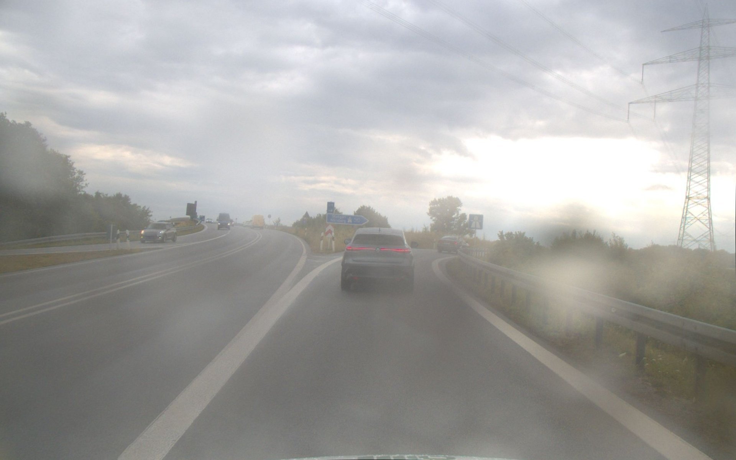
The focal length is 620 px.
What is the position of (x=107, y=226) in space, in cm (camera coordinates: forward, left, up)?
(3002, 1292, -1)

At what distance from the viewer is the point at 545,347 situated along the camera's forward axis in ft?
27.2

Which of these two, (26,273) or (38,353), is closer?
(38,353)

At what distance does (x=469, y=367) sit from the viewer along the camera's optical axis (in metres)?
6.89

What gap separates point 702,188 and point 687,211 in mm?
285

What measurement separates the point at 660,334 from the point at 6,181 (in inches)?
2088

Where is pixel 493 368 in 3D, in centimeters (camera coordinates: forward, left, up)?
(688, -133, -151)

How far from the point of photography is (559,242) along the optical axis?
6680cm

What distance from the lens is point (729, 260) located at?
6.45 metres

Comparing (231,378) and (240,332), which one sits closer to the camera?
(231,378)

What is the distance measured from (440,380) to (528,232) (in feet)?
100

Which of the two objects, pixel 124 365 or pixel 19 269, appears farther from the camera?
pixel 19 269

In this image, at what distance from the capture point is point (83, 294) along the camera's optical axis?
12879 mm

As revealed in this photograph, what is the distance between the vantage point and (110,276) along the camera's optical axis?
16945mm

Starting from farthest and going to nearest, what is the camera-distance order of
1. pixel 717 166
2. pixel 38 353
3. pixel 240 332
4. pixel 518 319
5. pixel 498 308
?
1. pixel 498 308
2. pixel 518 319
3. pixel 240 332
4. pixel 38 353
5. pixel 717 166

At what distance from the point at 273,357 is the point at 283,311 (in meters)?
3.91

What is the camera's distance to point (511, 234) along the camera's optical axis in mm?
38184

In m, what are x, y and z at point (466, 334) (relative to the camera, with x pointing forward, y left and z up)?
(9.08, -1.36, -1.51)

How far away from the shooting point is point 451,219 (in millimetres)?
36462

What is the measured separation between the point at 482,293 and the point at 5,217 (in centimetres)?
4635

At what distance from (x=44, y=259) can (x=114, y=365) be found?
66.6 ft

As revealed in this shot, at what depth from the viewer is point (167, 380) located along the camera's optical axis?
596 centimetres

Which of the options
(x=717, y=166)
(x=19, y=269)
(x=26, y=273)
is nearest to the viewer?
(x=717, y=166)
